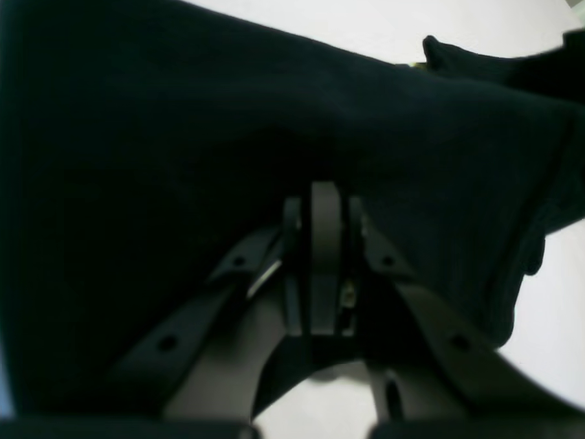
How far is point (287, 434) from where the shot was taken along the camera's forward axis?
0.13 meters

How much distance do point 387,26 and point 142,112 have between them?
190 millimetres

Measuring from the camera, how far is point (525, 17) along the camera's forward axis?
13.55 inches

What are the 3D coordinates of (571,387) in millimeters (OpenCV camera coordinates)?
(166, 100, 192)

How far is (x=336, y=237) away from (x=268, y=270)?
0.071 ft

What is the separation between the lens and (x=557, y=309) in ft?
0.69

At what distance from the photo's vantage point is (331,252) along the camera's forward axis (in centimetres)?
9.5

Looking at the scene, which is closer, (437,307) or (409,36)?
(437,307)

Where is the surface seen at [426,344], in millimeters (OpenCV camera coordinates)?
(24, 22, 60)

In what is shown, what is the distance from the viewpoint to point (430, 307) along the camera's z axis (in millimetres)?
67

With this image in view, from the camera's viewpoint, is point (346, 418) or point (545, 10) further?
point (545, 10)

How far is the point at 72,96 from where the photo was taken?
121mm

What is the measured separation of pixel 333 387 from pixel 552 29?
0.45 meters

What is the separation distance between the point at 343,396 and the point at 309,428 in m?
0.02

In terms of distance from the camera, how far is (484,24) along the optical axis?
300 mm

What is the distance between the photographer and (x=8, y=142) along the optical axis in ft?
0.38

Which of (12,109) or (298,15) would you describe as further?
(298,15)
